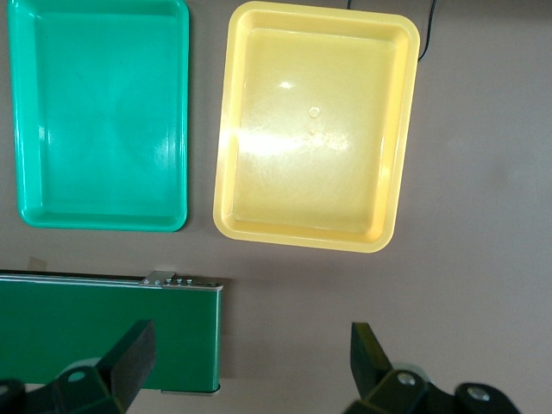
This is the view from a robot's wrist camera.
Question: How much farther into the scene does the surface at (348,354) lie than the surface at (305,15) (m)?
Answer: About 0.083 m.

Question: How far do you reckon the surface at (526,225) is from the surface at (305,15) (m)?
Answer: About 0.456 m.

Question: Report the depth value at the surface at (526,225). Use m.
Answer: About 0.511 m.

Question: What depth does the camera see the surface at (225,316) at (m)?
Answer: About 0.532 m.

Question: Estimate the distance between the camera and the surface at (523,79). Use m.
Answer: About 0.487 m.

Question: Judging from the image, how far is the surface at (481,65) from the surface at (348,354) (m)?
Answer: About 0.487 m.

